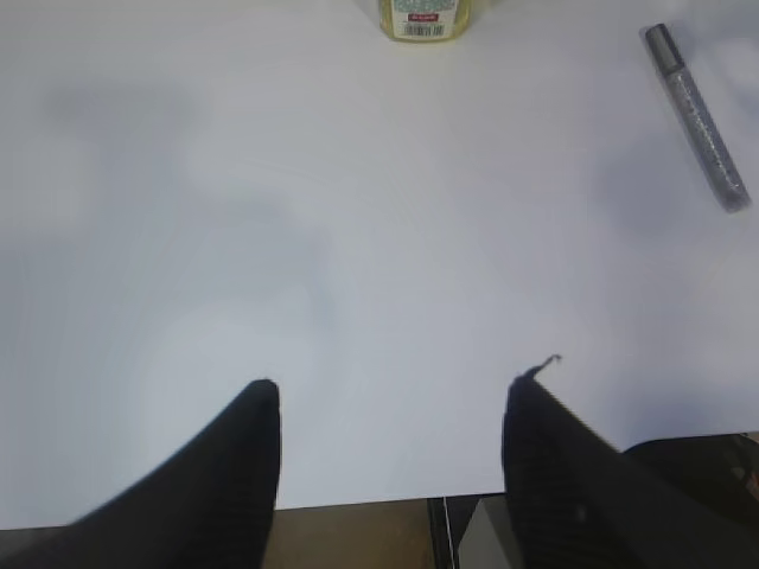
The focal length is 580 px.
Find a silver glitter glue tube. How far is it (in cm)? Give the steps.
Location: (696, 116)
Edges: (651, 28), (739, 210)
Size in the image = √((739 - 651)² + (210 - 28)²) = 202 px
True size ≈ 13.1 cm
Distance from the camera = focal length × true size / size in the image = 580 × 13.1 / 202 = 37.6 cm
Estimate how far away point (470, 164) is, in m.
0.385
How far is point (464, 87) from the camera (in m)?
0.391
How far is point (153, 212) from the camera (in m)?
0.389
